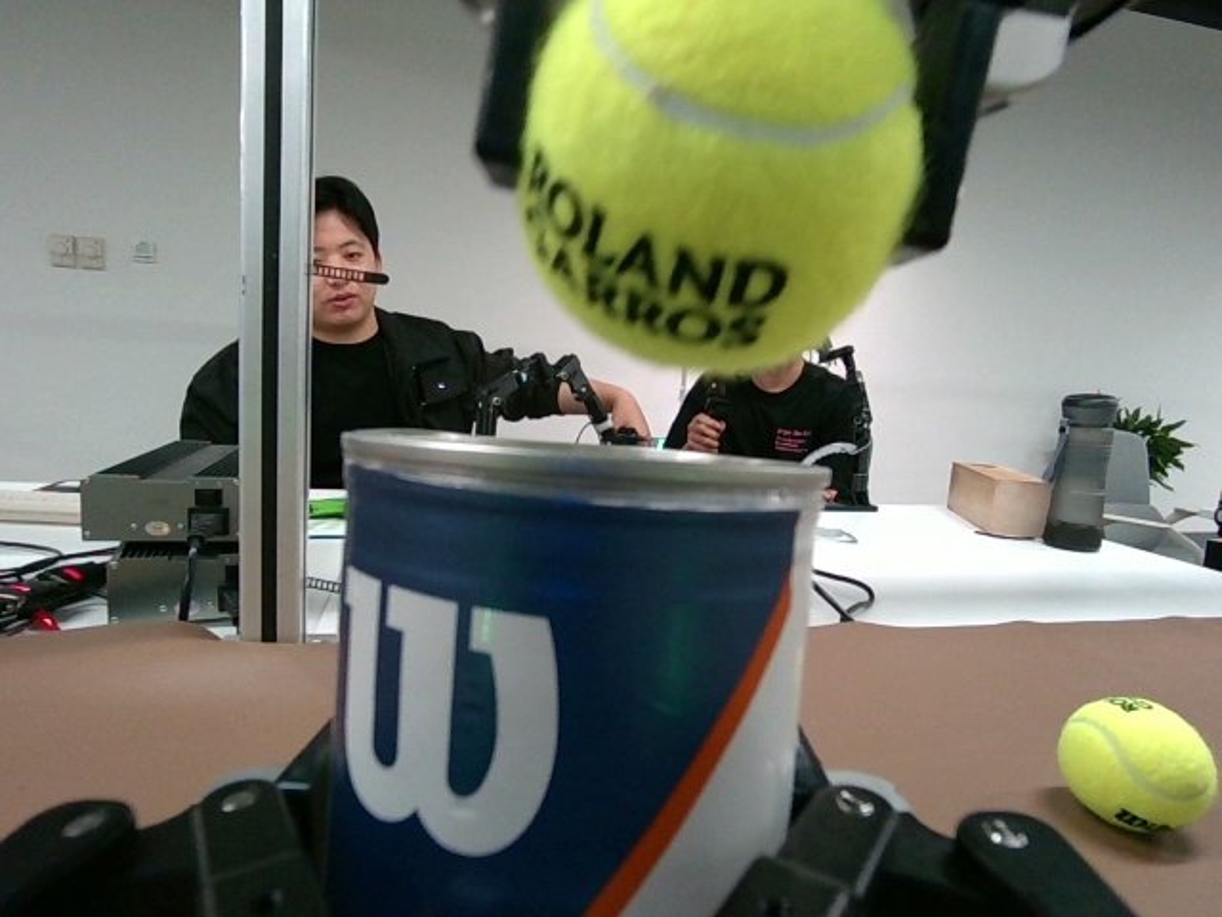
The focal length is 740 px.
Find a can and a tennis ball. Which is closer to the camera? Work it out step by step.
Can: at (575, 619), depth ≈ 8.8 cm
Tennis ball: at (1138, 765), depth ≈ 37.0 cm
Comparison: 8.8 < 37.0
Closer: can
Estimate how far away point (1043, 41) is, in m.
0.163
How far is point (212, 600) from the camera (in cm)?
59.0
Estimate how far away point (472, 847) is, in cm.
9.2
